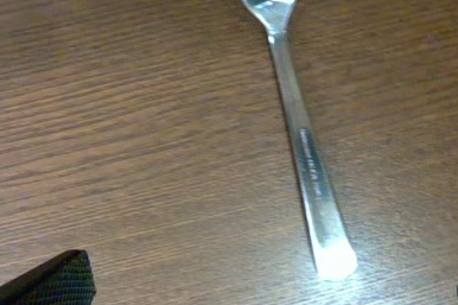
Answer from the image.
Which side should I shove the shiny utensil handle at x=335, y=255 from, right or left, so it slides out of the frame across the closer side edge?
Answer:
left
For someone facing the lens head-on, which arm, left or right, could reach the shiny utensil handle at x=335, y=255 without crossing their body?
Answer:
left
